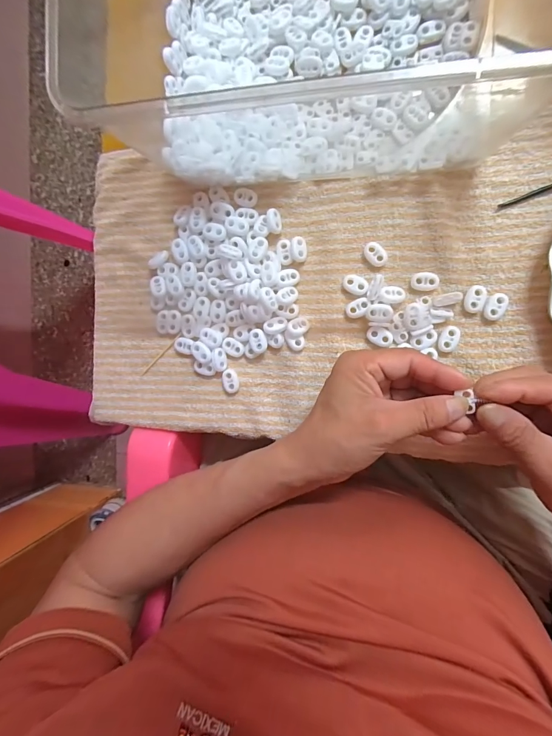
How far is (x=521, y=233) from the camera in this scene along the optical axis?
29.3 centimetres

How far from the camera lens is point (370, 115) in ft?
0.999

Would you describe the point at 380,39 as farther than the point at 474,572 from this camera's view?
Yes

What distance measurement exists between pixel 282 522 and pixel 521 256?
293 millimetres

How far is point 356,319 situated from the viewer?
0.318 metres

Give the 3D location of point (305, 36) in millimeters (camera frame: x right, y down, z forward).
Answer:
(25, -285, 309)

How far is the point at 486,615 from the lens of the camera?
0.238 m

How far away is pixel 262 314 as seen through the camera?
1.047 feet

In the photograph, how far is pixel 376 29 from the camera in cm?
30.2

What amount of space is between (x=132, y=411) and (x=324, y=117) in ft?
1.071

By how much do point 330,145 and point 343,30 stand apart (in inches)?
3.78

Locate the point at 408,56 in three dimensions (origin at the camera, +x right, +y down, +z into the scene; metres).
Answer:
(0.111, -0.262, 0.301)

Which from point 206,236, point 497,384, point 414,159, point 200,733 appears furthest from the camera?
point 206,236

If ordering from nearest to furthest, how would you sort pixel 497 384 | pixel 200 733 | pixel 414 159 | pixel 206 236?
pixel 200 733, pixel 497 384, pixel 414 159, pixel 206 236

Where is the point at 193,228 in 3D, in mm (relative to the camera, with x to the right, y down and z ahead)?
(-76, -129, 330)

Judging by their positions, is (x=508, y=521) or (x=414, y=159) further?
(x=508, y=521)

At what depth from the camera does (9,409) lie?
0.741 m

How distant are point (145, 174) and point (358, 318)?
24.5 cm

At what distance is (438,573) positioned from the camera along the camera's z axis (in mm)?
249

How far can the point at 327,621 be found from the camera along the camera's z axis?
228mm

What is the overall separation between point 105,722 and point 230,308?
283 mm

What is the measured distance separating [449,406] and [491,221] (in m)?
0.169

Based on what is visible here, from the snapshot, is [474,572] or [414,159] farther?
[414,159]
